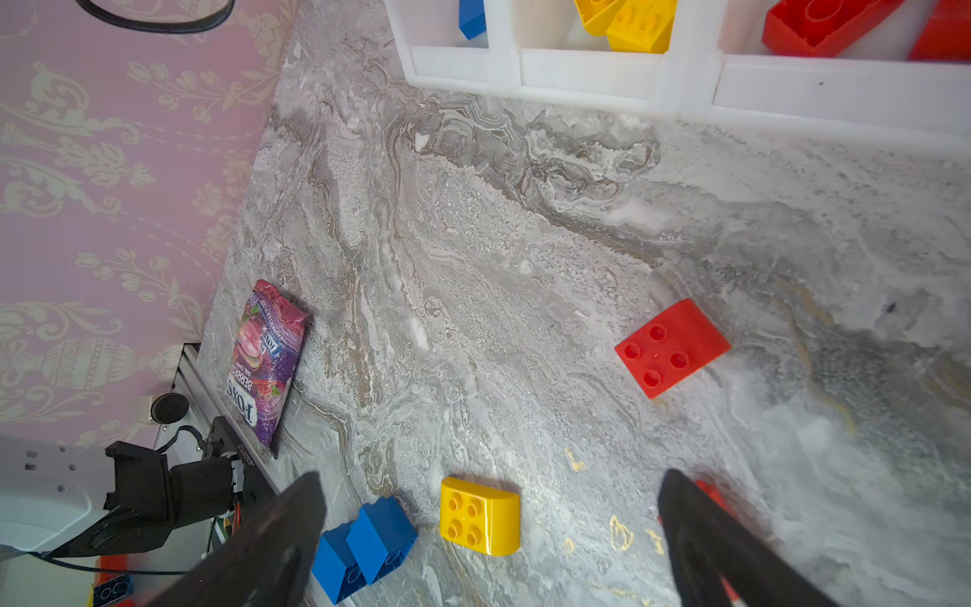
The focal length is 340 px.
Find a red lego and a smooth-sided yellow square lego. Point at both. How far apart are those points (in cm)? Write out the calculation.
Red lego: at (679, 342), depth ≈ 17.8 cm
Smooth-sided yellow square lego: at (480, 511), depth ≈ 22.5 cm
Gap in the image plane ≈ 15.2 cm
Depth gap = 22.5 − 17.8 = 4.7 cm
Distance = √(gap in the image plane² + depth gap²) = √(15.2² + 4.7²) = 15.9 cm
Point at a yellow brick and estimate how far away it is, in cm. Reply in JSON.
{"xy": [594, 26], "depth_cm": 22.7}
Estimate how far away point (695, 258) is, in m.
0.196
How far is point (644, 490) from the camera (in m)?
0.194
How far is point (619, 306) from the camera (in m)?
0.215
